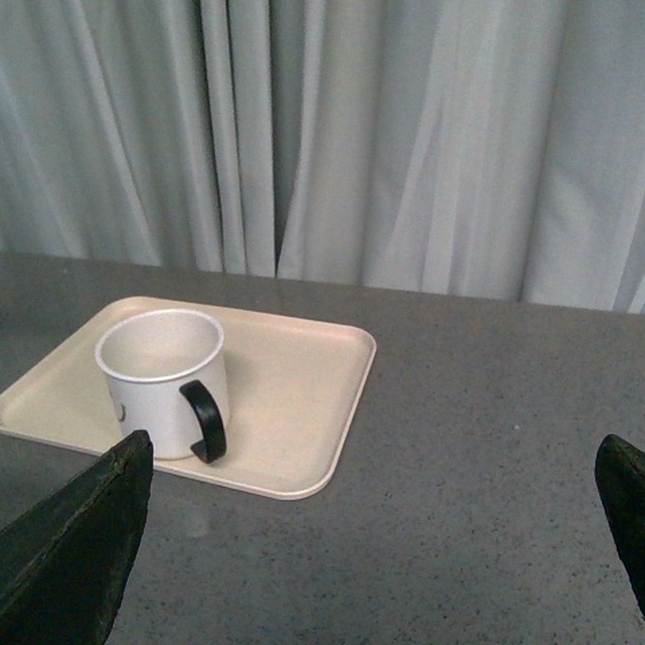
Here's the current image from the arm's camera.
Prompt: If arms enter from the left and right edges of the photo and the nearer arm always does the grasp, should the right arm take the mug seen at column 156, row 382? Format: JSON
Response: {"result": "no"}

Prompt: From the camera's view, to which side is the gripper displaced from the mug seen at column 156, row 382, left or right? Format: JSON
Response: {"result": "right"}

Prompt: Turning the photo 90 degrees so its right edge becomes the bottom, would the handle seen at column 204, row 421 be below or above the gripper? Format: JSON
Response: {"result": "above"}

